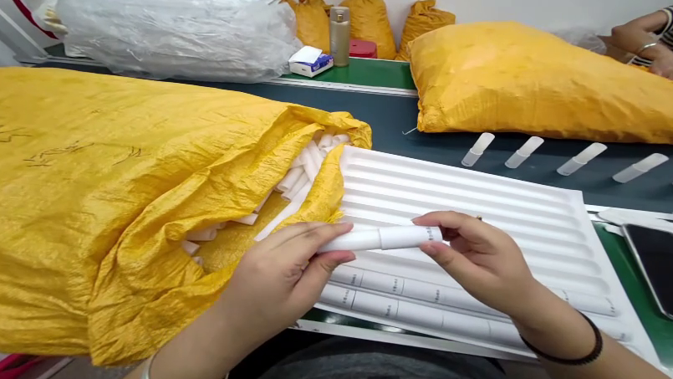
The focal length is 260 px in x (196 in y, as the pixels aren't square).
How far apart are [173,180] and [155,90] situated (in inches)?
11.31

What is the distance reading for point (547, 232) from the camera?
0.417 meters

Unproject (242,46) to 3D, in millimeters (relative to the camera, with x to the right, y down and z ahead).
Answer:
(-231, -459, 578)

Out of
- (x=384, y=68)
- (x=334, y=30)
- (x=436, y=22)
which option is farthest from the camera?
(x=436, y=22)

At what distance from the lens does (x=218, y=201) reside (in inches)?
16.05

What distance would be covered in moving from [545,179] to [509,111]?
201 mm

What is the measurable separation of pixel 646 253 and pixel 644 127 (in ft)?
1.164

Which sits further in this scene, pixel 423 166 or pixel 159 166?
pixel 423 166

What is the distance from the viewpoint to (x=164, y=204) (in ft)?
1.181

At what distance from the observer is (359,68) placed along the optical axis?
2.766ft

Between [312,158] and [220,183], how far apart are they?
154 millimetres

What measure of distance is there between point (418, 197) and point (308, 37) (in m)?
1.842

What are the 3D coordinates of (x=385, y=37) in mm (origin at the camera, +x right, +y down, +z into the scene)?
(380, -1577, 1774)

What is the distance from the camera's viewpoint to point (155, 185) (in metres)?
0.397

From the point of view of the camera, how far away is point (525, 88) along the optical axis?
0.449 meters

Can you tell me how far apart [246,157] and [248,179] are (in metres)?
0.056

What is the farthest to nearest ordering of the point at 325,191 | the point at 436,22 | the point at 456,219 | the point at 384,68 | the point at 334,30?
the point at 436,22 → the point at 384,68 → the point at 334,30 → the point at 325,191 → the point at 456,219

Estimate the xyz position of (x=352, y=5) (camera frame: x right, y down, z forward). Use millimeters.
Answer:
(106, -1743, 1574)

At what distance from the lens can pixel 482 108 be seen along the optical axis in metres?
0.485

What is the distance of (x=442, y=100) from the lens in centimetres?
49.7

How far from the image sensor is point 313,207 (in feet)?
1.173

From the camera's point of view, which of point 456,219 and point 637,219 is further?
point 637,219

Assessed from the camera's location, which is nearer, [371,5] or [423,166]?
[423,166]
